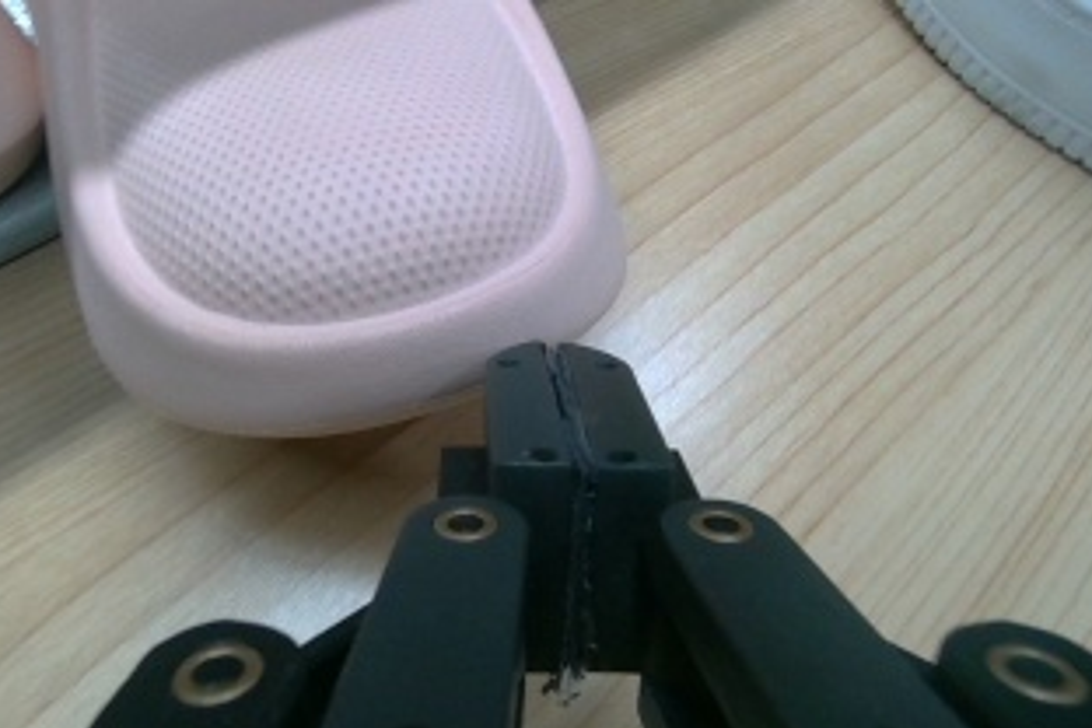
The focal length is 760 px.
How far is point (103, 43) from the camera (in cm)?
12.3
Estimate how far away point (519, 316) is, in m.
0.10
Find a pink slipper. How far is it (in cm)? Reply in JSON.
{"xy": [337, 211], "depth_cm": 10.2}
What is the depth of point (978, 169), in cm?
18.3
